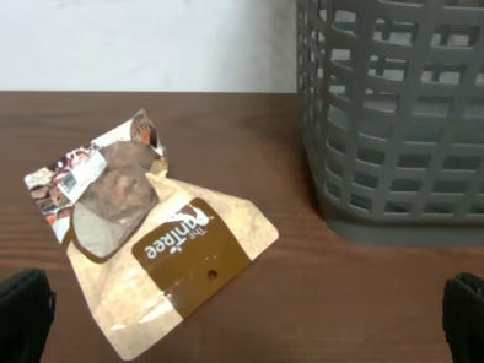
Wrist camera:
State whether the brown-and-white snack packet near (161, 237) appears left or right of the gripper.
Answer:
left
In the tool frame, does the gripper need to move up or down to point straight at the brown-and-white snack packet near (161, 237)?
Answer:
down
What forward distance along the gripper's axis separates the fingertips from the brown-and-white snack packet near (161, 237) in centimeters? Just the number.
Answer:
16.9
